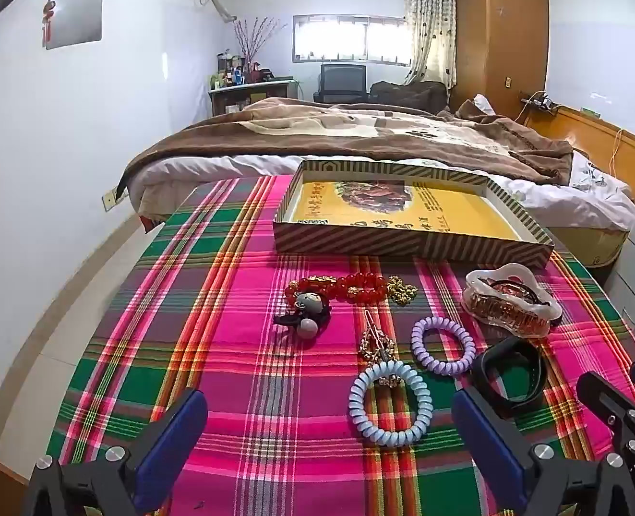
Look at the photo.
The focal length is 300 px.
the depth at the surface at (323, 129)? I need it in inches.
Its depth is about 42.2 inches.
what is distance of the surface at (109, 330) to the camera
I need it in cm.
Roughly 21.9 centimeters from the viewpoint.
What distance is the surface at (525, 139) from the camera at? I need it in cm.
Somewhere near 122.8 centimeters.
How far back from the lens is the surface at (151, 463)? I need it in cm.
About 5.6 centimeters from the camera.
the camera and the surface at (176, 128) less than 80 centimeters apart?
Nope
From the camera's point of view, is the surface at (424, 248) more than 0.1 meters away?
Yep
